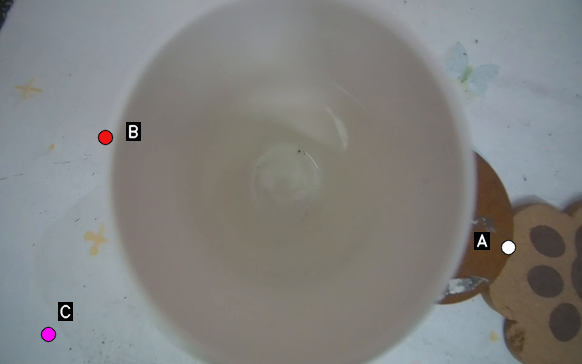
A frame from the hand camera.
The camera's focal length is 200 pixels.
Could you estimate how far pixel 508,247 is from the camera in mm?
141 mm

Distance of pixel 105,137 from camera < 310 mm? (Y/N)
Y

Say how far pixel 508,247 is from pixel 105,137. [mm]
310 mm

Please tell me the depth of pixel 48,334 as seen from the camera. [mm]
149 mm

